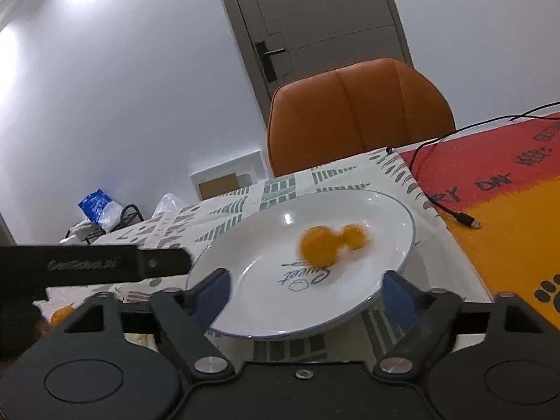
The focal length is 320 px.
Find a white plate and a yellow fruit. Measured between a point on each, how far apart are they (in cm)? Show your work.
White plate: at (280, 298), depth ~ 26.1 cm
Yellow fruit: at (320, 244), depth ~ 27.4 cm
Offset in the image plane ~ 5.7 cm
Depth offset = 27.4 - 26.1 = 1.3 cm
Distance = sqrt(offset in the image plane**2 + depth offset**2) = sqrt(5.7**2 + 1.3**2) = 5.8 cm
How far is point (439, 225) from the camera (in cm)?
26.1
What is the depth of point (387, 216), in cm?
28.1
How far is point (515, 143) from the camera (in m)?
0.406
